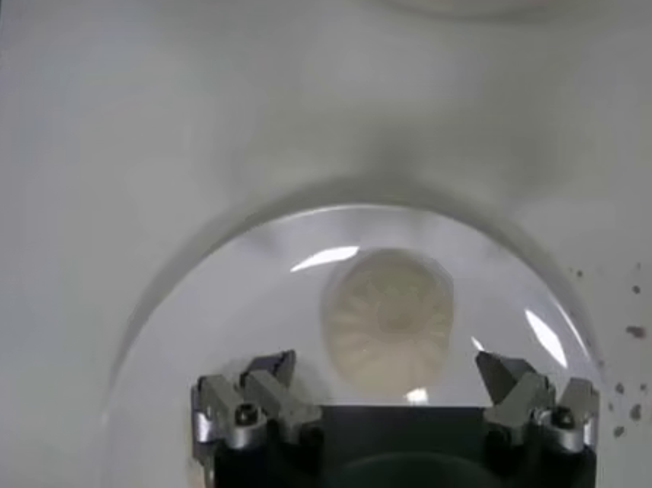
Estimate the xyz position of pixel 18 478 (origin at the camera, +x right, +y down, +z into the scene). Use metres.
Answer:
(-0.189, 0.145, 0.308)

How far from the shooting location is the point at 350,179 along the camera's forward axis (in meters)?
0.324

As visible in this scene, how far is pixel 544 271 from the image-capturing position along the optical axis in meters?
0.322

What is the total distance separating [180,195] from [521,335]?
245mm

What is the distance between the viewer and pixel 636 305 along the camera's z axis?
1.048 feet

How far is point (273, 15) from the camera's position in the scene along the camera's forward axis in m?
0.335

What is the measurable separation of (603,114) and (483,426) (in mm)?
274

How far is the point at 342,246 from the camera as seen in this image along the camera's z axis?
0.307m

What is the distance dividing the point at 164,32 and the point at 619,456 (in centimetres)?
42.5

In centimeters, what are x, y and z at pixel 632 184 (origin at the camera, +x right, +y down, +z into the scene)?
(21.8, -4.3, 32.2)

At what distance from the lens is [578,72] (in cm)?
32.7

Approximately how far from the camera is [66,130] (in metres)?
0.328

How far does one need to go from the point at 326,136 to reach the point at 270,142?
38mm

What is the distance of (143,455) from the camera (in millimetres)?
295

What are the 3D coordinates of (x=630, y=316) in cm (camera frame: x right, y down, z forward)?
(21.6, 5.2, 31.9)

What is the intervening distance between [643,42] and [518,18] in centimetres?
9.5

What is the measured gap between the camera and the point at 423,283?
311 millimetres

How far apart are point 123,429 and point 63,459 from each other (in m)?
0.053
